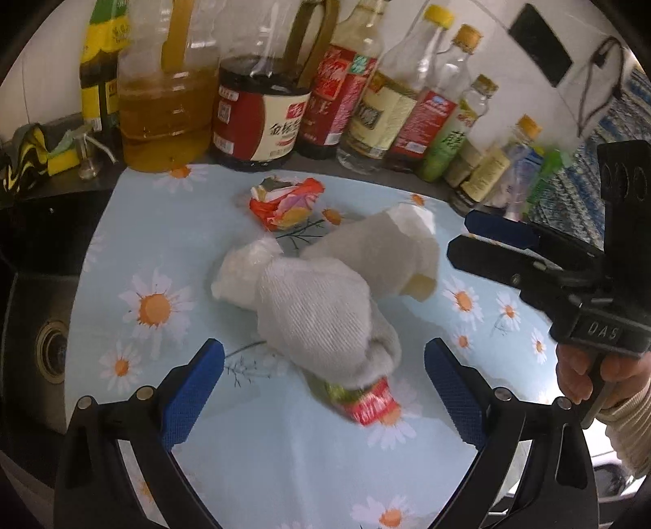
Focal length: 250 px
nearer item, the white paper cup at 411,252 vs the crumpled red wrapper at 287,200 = the white paper cup
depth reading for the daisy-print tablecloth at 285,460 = 13.2 centimeters
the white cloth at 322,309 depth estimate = 10.7 centimeters
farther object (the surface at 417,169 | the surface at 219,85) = the surface at 417,169
